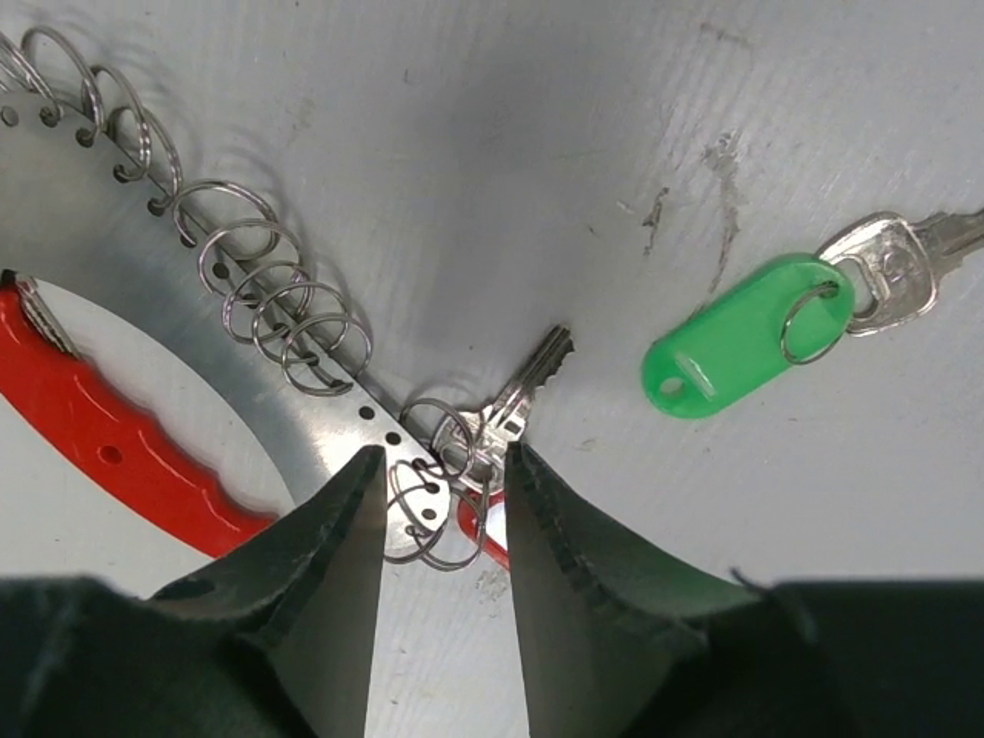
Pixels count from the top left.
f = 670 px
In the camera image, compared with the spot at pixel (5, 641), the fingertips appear higher.
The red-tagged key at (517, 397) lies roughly 2.9 cm from the fingertips.
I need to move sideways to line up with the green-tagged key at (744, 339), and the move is 6.8 cm right.
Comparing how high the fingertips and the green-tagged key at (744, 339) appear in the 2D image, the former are lower.
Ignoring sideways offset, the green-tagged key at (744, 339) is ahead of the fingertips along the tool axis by 2.0 cm.
